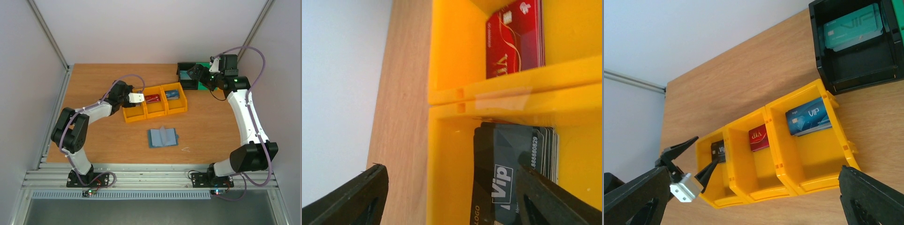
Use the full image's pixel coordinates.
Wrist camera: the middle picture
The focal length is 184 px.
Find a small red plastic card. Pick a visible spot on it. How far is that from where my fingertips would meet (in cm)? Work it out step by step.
Where the fingertips would meet: at (451, 176), depth ≈ 9.5 cm
Small red plastic card: at (515, 40), depth ≈ 16.8 cm
Ahead = object depth − fingertip depth = 16.8 − 9.5 = 7.3 cm
Right of the fingertips ≈ 5.9 cm
Down from the fingertips ≈ -9.9 cm
Distance = √(ahead² + right² + down²) = √(7.3² + 5.9² + (-9.9)²) = 13.6 cm
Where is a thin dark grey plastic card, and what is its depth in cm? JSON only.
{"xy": [503, 173], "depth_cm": 13.8}
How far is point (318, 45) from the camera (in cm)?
31.3
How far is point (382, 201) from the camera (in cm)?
9.3
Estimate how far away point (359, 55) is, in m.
0.360
